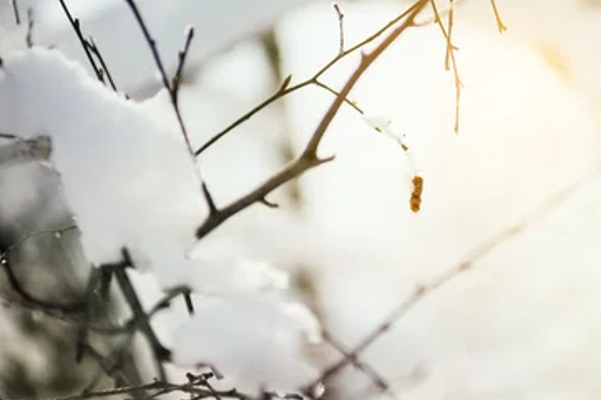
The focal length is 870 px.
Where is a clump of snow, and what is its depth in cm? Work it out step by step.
Location: (103, 160)
Edge pixels: (7, 58), (186, 273)
Span in the image = sqrt((186 - 7)**2 + (273 - 58)**2) = 280 px
Physical span ~ 15.0 cm
Depth = focal length * physical span / span in the image = 870 * 15.0 / 280 = 46.6 cm
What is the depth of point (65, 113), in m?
0.461
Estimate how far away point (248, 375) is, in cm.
50.5
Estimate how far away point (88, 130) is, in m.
0.460
